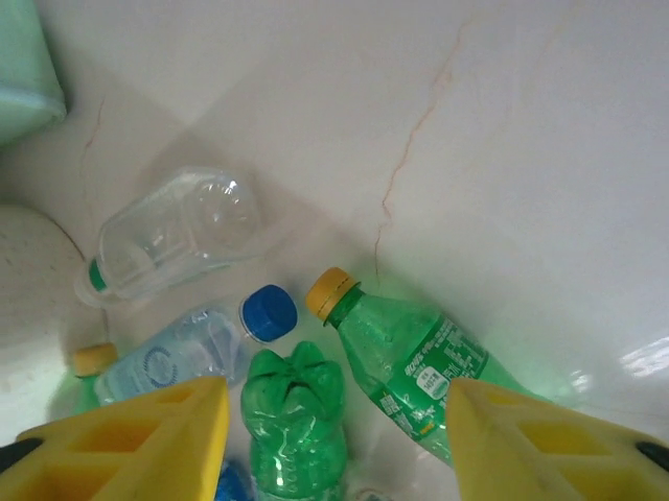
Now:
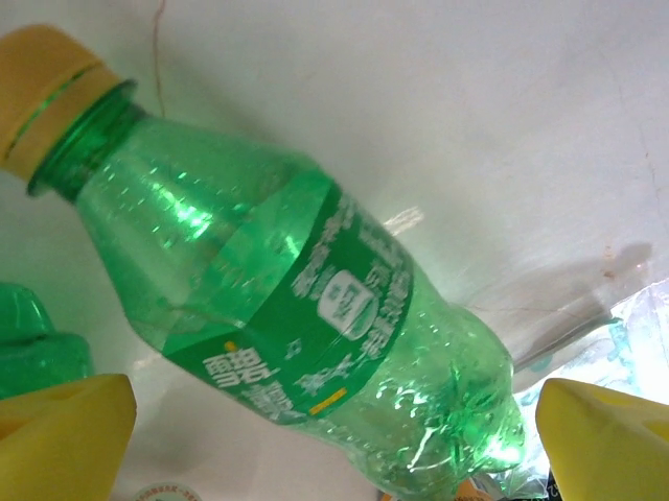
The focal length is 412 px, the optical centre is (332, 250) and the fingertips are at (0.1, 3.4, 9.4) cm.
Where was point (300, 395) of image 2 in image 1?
[413, 422]
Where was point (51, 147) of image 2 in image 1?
[331, 309]
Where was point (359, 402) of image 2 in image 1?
[440, 431]
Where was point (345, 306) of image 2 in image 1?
[430, 383]
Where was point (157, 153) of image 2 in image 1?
[366, 309]
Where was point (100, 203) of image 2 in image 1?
[345, 329]
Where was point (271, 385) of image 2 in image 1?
[401, 415]
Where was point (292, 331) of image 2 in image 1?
[404, 389]
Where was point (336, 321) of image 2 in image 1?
[425, 389]
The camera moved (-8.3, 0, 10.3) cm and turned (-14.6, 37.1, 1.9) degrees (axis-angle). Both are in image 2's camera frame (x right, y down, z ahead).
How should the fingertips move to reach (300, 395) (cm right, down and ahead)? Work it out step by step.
Match in image 1: (413, 422)
Lens distortion: small
Without the rotation = (413, 422) rotated by (14.6, -37.1, -1.9) degrees = (138, 316)
Disparity in x = 138 - 300 = -162 px
Pixels from centre = 138 - 332 = -194 px
Depth = (focal length × move right - pixels from centre × move ahead) / disparity = (412 × (-8.3) - (-194) × 10.3) / (-162) = (-3419.6 - (-1998.2)) / (-162) = -1421.4 / (-162) = 8.8 cm
Right of the camera = (x - centre x) × depth / focal length = (300 - 332) × 8.8 / 412 = -0.7 cm
Down from the camera = (y - centre y) × depth / focal length = (395 - 250) × 8.8 / 412 = 3.1 cm
Offset = (right, down, depth) - fingertips = (-0.7, 3.1, 8.8) - (0.1, 3.4, 9.4) = (-0.8, -0.3, -0.6) cm
Is that point where the fingertips would close? yes
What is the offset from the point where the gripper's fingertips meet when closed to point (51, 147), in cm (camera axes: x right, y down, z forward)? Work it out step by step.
Match in image 1: (331, 309)
Lens distortion: small
Without the rotation = (331, 309) rotated by (14.6, -37.1, -1.9) degrees = (19, 206)
Disparity in y = 206 - 147 = 59 px
Pixels from centre = 206 - 250 = -44 px
Depth = (focal length × move down - pixels from centre × move ahead) / disparity = (412 × 0 - (-44) × 10.3) / 59 = (0 - (-453.2)) / 59 = 453.2 / 59 = 7.7 cm
Right of the camera = (x - centre x) × depth / focal length = (51 - 332) × 7.7 / 412 = -5.3 cm
Down from the camera = (y - centre y) × depth / focal length = (147 - 250) × 7.7 / 412 = -1.9 cm
Offset = (right, down, depth) - fingertips = (-5.3, -1.9, 7.7) - (0.1, 3.4, 9.4) = (-5.4, -5.3, -1.7) cm
Is that point where the fingertips would close? no
